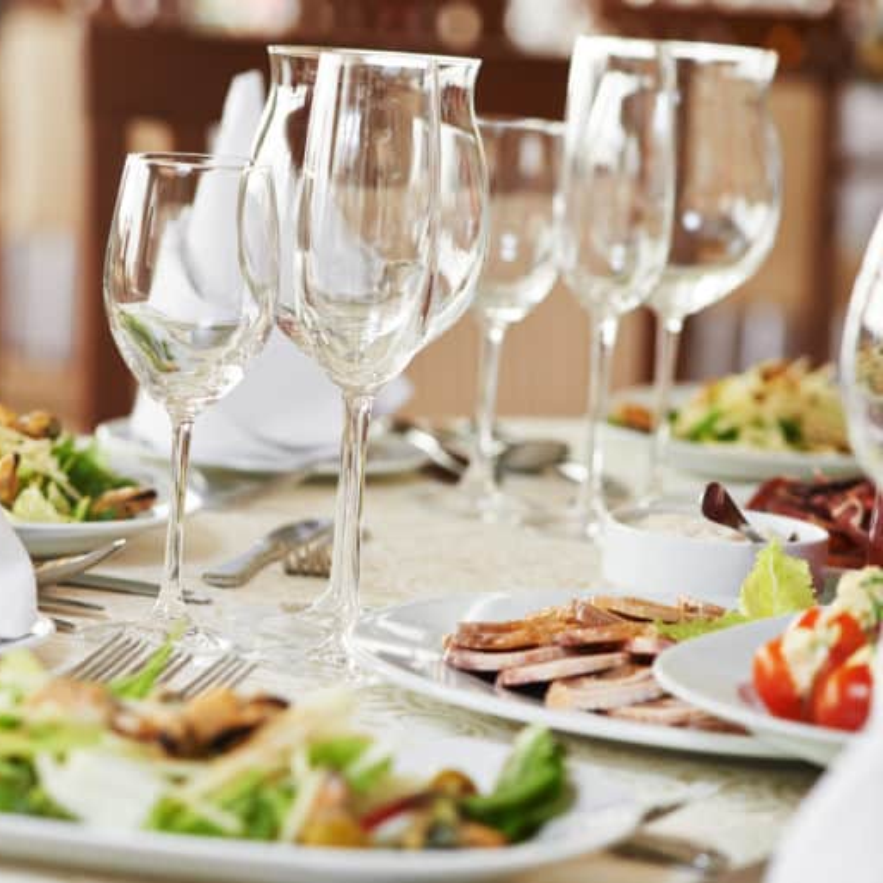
Not the length, the width: how wide is the wine glass at (x=365, y=259)?
~0.07 m
How far is the small white bowl at (x=696, y=555) located from the wine glass at (x=365, y=259)?
~0.23 m
How long is the small white bowl at (x=696, y=555) in reality?
~0.09 m
Before I go further, how long is the wine glass at (x=365, y=259)?
~0.22 m
